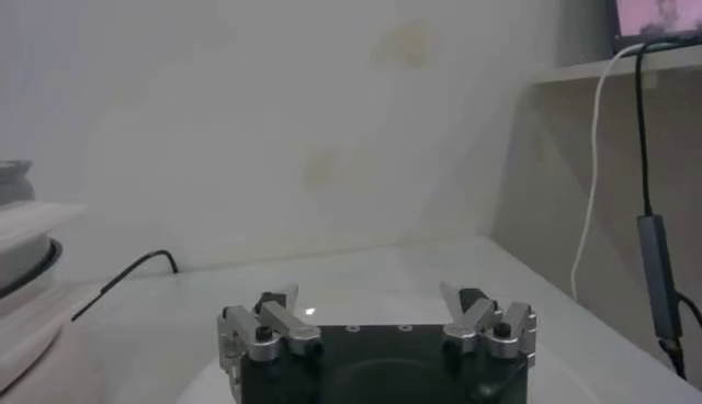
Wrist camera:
Question: Depth to the spot at pixel x=134, y=164, please. Tell me briefly.
Answer: 21.5 in or so.

Question: I'd like the distance from the camera to the spot at pixel x=111, y=76. Tell me briefly.
Answer: 20.3 in or so.

Question: am i right that the spot at pixel x=393, y=354 is further from camera than the spot at pixel x=135, y=374
Answer: nope

Question: Depth estimate for the spot at pixel x=364, y=256, please. Tell me briefly.
Answer: The camera is 23.1 in from the spot at pixel x=364, y=256.

Question: From this vantage point, how far off is the spot at pixel x=408, y=74? Tell me briefly.
Answer: 22.4 in or so.

Question: I need to know if the spot at pixel x=438, y=73 is closer than 10 in to the camera.
Answer: nope

Question: how far between the spot at pixel x=111, y=76 and the spot at pixel x=393, y=354
Tell me briefly.
Answer: My estimate is 22.7 in.

